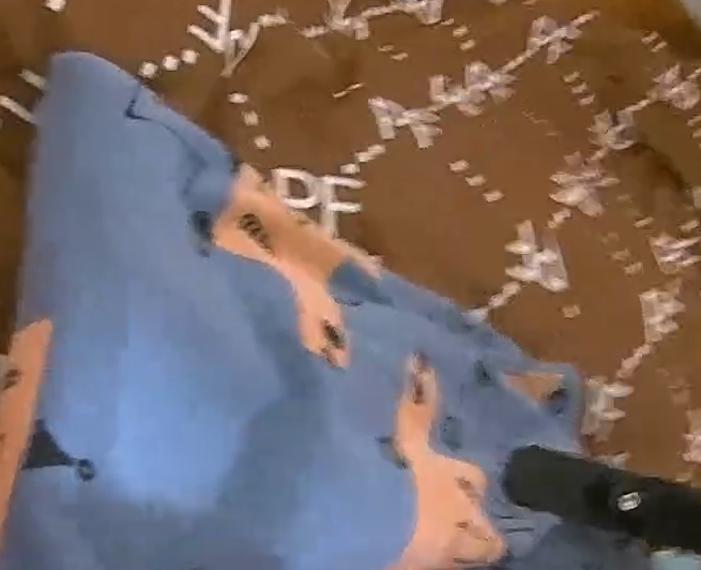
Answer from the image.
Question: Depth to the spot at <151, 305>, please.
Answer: Its depth is about 15.6 centimeters.

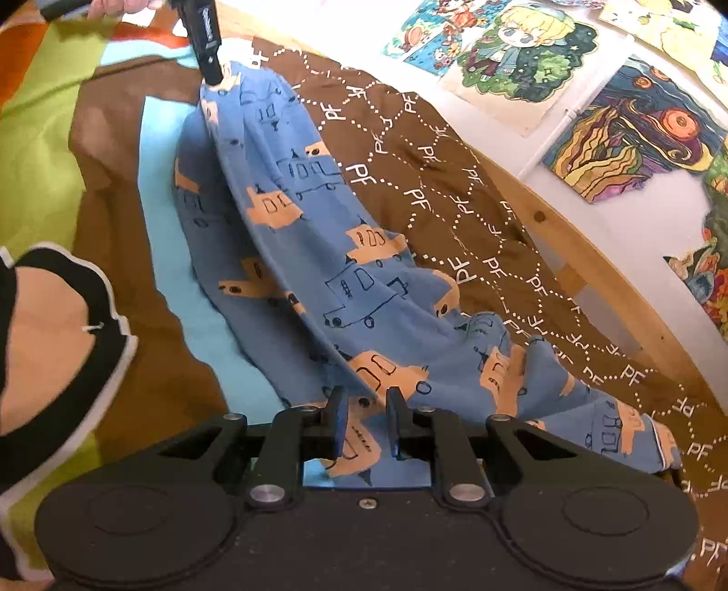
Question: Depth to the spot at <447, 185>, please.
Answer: Its depth is about 44.8 centimeters.

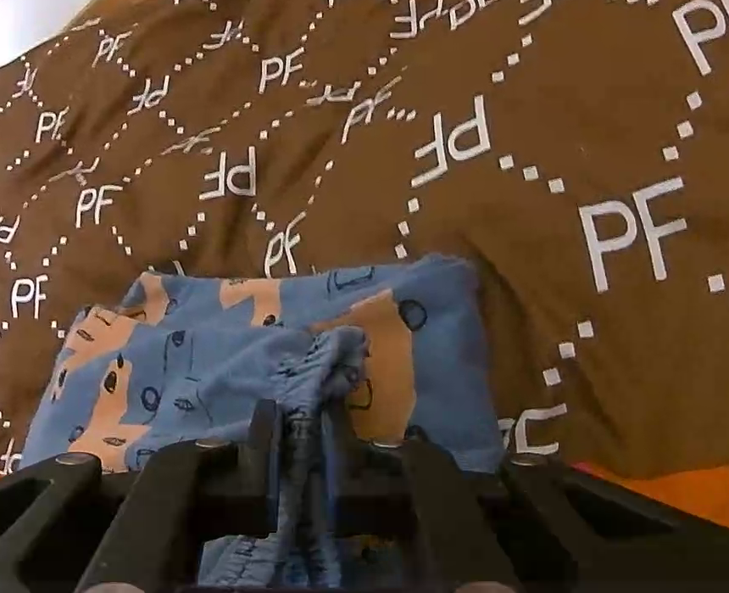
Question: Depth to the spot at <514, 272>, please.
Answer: Its depth is about 18.6 centimeters.

